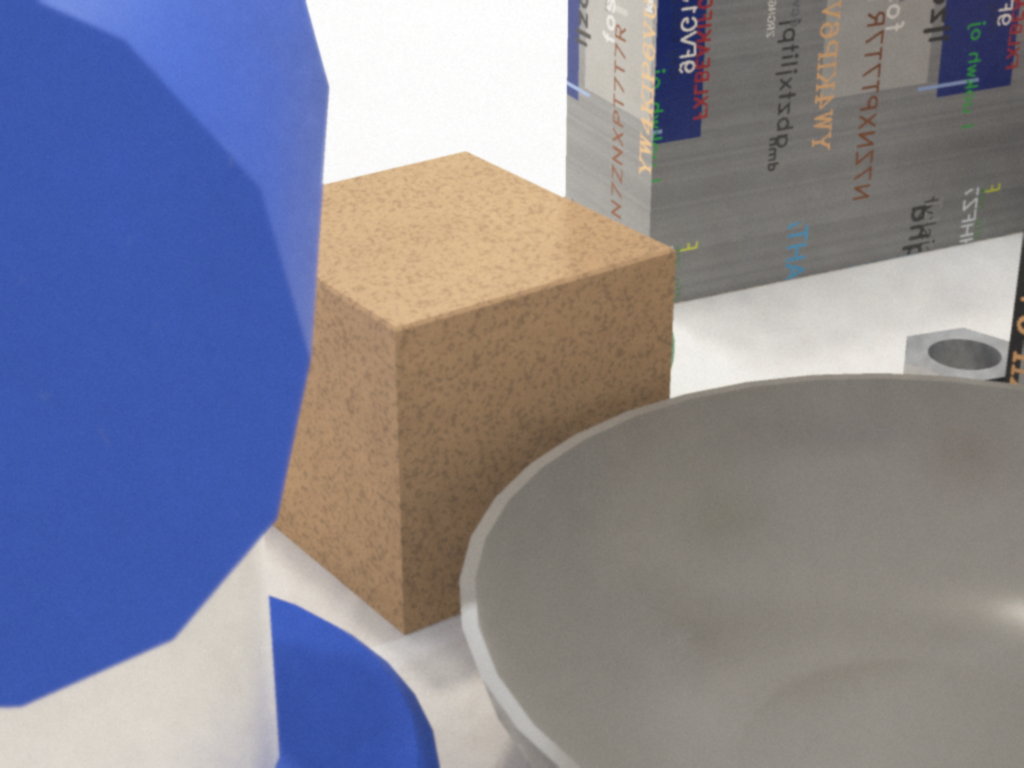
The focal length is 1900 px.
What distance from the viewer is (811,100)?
59.6 centimetres

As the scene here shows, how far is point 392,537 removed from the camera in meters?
0.427

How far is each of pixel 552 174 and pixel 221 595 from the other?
17.02 inches

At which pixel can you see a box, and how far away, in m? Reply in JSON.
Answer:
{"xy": [457, 365], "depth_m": 0.415}

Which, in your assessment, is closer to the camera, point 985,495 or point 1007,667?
point 1007,667

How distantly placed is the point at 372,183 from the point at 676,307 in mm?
153

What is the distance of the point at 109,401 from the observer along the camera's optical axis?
0.242 m

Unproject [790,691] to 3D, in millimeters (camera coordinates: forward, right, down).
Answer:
(410, 60, 66)

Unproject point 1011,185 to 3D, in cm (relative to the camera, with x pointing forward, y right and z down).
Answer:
(64.8, 17.0, -6.8)

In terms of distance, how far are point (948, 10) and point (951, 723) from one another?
11.21 inches

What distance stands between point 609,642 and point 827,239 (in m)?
0.253

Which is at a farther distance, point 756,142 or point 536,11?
point 536,11

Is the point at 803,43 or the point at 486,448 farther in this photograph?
the point at 803,43

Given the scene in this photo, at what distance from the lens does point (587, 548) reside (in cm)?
41.7

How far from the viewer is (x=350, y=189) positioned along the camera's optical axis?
47.6 centimetres

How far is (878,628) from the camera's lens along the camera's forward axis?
1.410ft

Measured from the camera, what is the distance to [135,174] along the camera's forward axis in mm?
229

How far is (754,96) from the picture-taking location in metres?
0.586
